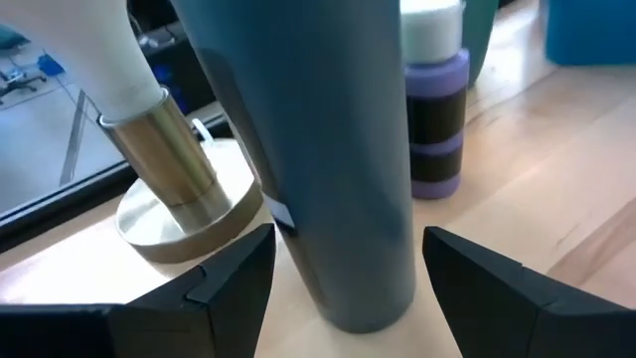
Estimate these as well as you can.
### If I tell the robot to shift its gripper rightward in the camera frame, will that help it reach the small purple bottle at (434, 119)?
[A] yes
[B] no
[A]

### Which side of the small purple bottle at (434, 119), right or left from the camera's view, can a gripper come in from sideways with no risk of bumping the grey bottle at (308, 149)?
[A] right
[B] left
[A]

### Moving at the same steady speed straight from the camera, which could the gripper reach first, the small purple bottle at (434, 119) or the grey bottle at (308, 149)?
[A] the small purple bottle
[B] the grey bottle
[B]

